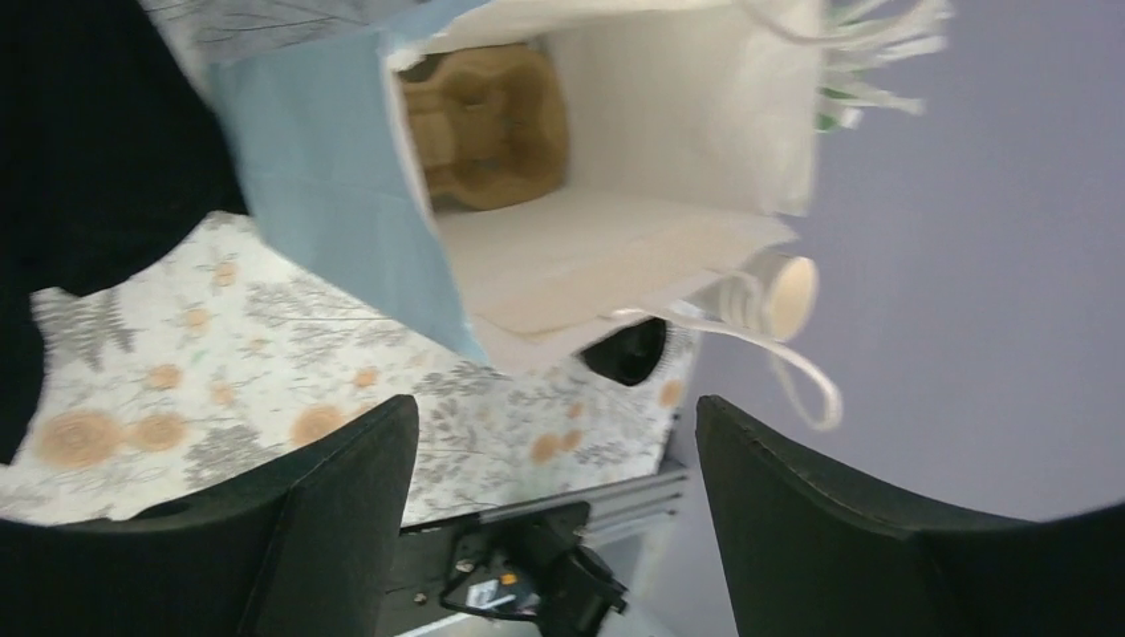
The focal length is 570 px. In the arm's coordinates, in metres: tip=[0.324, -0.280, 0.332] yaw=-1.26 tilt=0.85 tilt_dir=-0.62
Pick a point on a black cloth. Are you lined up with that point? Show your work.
Black cloth: pixel (114, 158)
Where the gripper would land if lowered vertically: (453, 337)
Gap right in the image ≈ -0.054 m
Gap up in the image ≈ 0.038 m
Image right, in the arm's axes = (cos(yaw), sin(yaw)) = (cos(-1.26), sin(-1.26)) = (0.306, -0.952)
Image up, in the arm's axes = (-sin(yaw), cos(yaw)) = (0.952, 0.306)
Move = gap right × image right + gap up × image up = -0.054 × (0.306, -0.952) + 0.038 × (0.952, 0.306) = (0.020, 0.063) m
Target = tip + move = (0.324, -0.280) + (0.020, 0.063) = (0.344, -0.217) m
Distance to move = √(0.020² + 0.063²) = 0.066 m
Lined up (within 0.02 m)? 0.066 ≥ 0.02, so no
